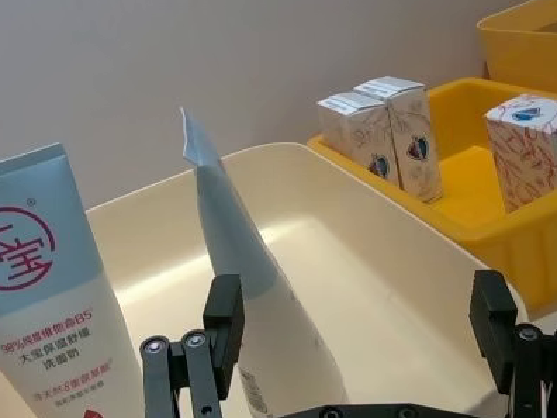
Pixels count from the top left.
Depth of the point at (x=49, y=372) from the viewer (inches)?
Maybe 10.8 inches.
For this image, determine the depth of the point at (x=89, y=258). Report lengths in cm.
27.6 centimetres or so.
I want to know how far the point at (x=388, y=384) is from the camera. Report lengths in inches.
Somewhere near 12.0 inches.
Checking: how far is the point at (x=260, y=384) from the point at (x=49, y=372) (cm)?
roughly 10.8 centimetres
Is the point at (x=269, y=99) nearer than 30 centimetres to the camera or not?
No
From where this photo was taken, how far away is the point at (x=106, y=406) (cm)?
28.8 centimetres.
